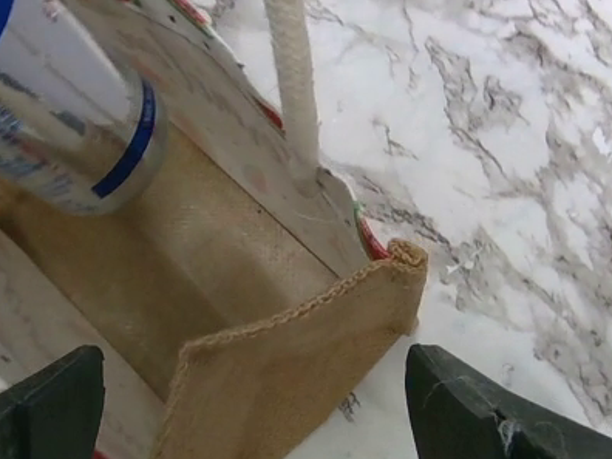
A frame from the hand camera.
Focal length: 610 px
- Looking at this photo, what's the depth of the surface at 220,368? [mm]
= 185
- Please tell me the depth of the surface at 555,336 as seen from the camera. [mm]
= 313
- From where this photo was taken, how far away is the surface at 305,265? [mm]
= 332
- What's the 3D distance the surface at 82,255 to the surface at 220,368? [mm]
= 192
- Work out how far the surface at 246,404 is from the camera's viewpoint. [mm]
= 218
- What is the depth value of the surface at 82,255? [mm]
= 346
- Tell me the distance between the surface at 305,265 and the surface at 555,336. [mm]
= 135
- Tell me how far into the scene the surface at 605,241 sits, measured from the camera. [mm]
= 324
